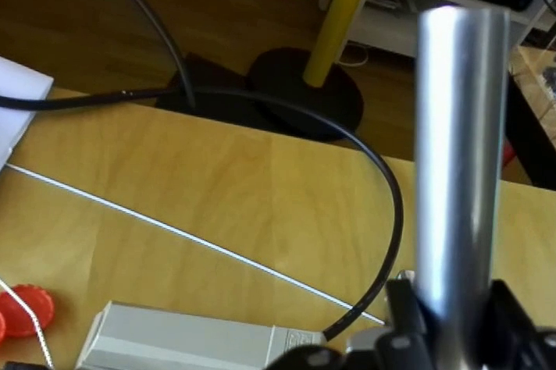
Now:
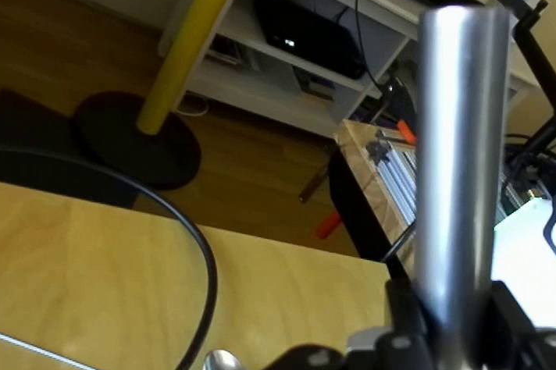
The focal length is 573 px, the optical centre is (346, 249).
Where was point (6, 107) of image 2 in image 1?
[192, 70]
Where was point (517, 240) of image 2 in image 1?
out of view
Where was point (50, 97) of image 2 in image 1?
[227, 58]
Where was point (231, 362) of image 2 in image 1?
hidden
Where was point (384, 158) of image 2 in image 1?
out of view
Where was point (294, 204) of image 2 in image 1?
hidden
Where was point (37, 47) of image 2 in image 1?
[214, 12]
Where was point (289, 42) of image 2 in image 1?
out of view
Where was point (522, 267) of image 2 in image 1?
out of view
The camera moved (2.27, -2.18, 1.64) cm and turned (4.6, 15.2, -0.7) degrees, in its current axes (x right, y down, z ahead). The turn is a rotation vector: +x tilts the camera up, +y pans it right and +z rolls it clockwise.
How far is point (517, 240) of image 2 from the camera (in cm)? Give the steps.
In image 1: out of view, so can't triangulate
Depth by eye ≈ 60.1 cm
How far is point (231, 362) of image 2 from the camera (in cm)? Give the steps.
In image 1: hidden, so can't triangulate
Depth by eye ≈ 40.1 cm
